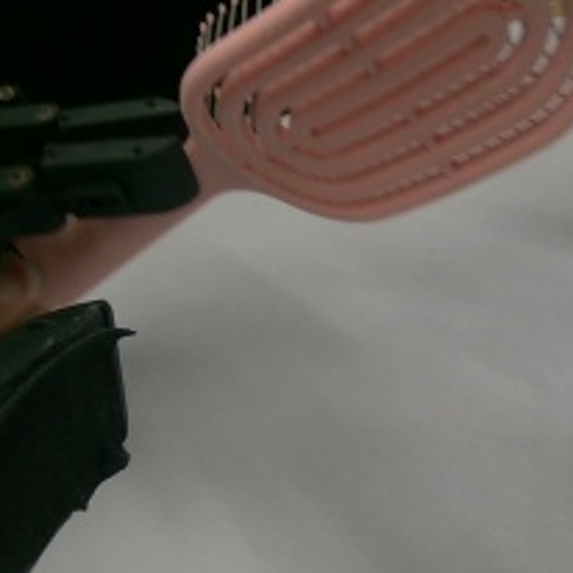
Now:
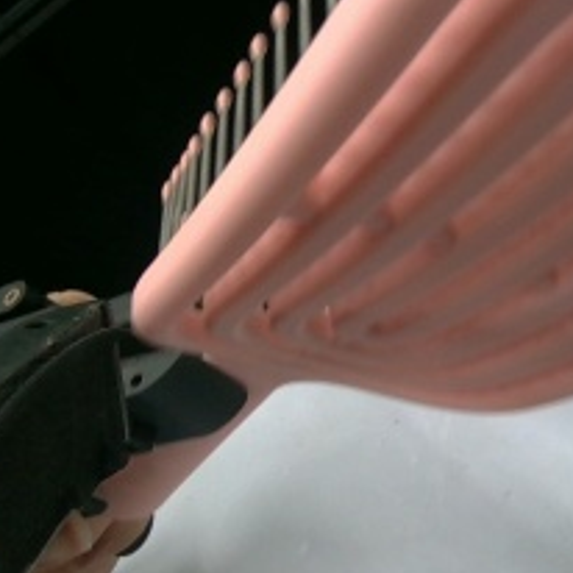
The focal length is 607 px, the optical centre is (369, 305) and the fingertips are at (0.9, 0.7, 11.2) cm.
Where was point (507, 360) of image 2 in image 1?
[378, 177]
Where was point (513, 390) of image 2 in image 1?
[379, 202]
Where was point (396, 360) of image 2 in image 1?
[310, 170]
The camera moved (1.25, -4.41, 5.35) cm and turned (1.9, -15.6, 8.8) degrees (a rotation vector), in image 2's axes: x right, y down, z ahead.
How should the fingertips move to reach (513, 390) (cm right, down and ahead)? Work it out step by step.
Same point in image 1: (379, 202)
Lens distortion: small
With the camera's turn undone = (379, 202) rotated by (-1.9, 15.6, -8.8) degrees = (533, 206)
Parallax in y = 206 − 390 = -184 px
Pixels from centre = 206 − 305 = -99 px
Depth = (focal length × move down − pixels from centre × move ahead) ÷ parallax = (607 × (-4.41) − (-99) × 5.35) ÷ (-184) = (-2676.87 − (-529.65)) ÷ (-184) = -2147.22 ÷ (-184) = 11.7 cm
Right of the camera = (x − centre x) × depth ÷ focal length = (513 − 369) × 11.7 ÷ 607 = 2.8 cm
Down from the camera = (y − centre y) × depth ÷ focal length = (390 − 305) × 11.7 ÷ 607 = 1.6 cm
From the fingertips = (right, down, depth) − fingertips = (2.8, 1.6, 11.7) − (0.9, 0.7, 11.2) = (1.9, 0.9, 0.5) cm
Would the fingertips close on that exact spot? maybe
